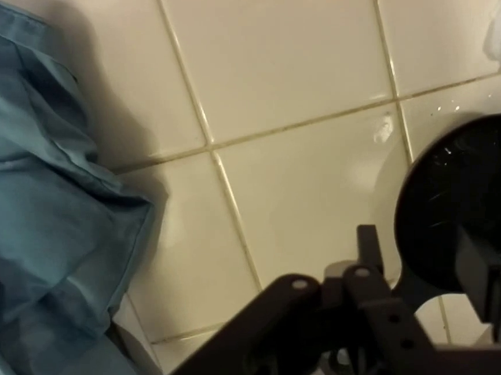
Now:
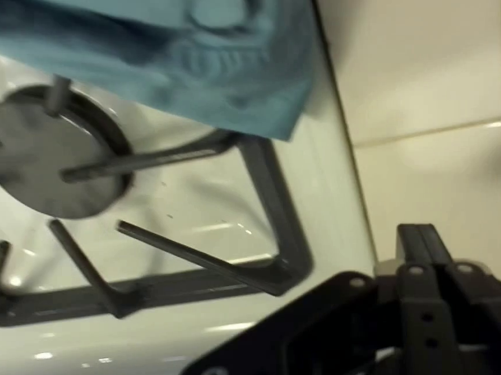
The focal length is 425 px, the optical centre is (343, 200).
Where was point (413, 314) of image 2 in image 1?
on the gripper
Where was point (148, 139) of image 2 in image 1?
out of view
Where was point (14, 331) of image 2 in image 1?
out of view
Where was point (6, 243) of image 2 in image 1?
out of view
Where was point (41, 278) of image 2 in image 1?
out of view
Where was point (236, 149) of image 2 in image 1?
out of view
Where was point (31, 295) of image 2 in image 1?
out of view
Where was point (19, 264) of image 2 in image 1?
out of view
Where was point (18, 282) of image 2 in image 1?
out of view
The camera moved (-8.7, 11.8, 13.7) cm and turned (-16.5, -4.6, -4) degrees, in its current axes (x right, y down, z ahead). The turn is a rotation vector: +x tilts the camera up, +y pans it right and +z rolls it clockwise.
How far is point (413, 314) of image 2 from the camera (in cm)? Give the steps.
In image 1: it moves with the camera, so can't triangulate
Depth by eye ≈ 9.9 cm
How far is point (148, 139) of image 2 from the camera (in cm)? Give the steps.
In image 1: out of view, so can't triangulate
Depth by eye ≈ 24.0 cm
